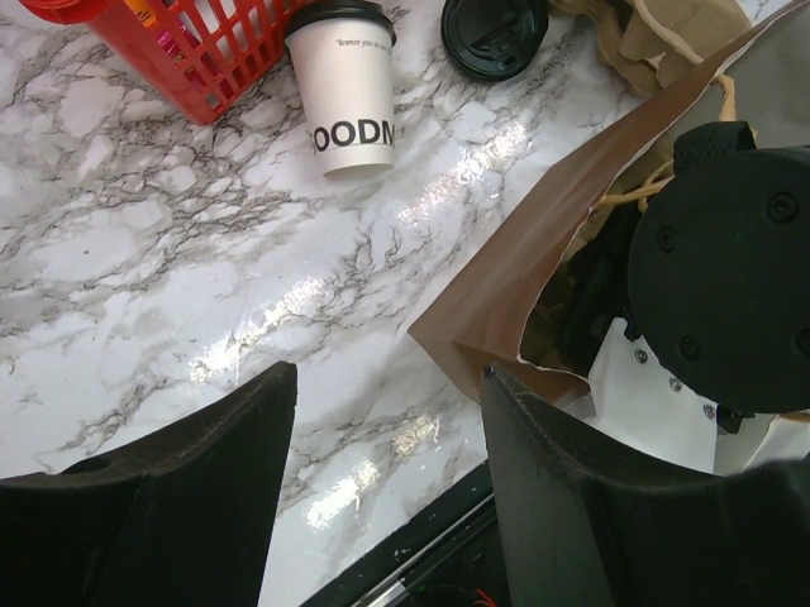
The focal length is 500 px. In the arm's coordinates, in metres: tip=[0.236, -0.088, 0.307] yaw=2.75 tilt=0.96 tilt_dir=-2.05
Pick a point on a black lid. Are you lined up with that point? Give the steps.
Black lid: at (490, 37)
Going straight down, the gripper lands at: (361, 356)
Gap right in the image ≈ 0.113 m
Gap up in the image ≈ 0.286 m
Image right, in the arm's axes = (cos(yaw), sin(yaw)) = (cos(2.75), sin(2.75)) = (-0.924, 0.382)
Image up, in the arm's axes = (-sin(yaw), cos(yaw)) = (-0.382, -0.924)
Move = gap right × image right + gap up × image up = 0.113 × (-0.924, 0.382) + 0.286 × (-0.382, -0.924) = (-0.214, -0.221) m
New position = tip + move = (0.236, -0.088) + (-0.214, -0.221) = (0.022, -0.309) m
Length of the move = √((-0.214)² + (-0.221)²) = 0.308 m
Lined up (within 0.02 m)? 0.308 ≥ 0.02, so no
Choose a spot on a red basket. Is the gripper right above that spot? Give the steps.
Red basket: at (200, 51)
Going straight down, the gripper lands at: (361, 356)
Gap right in the image ≈ -0.108 m
Gap up in the image ≈ 0.200 m
Image right, in the arm's axes = (cos(yaw), sin(yaw)) = (cos(2.75), sin(2.75)) = (-0.924, 0.382)
Image up, in the arm's axes = (-sin(yaw), cos(yaw)) = (-0.382, -0.924)
Move = gap right × image right + gap up × image up = -0.108 × (-0.924, 0.382) + 0.200 × (-0.382, -0.924) = (0.023, -0.226) m
New position = tip + move = (0.236, -0.088) + (0.023, -0.226) = (0.259, -0.314) m
Length of the move = √(0.023² + (-0.226)²) = 0.227 m
Lined up (within 0.02 m)? 0.227 ≥ 0.02, so no
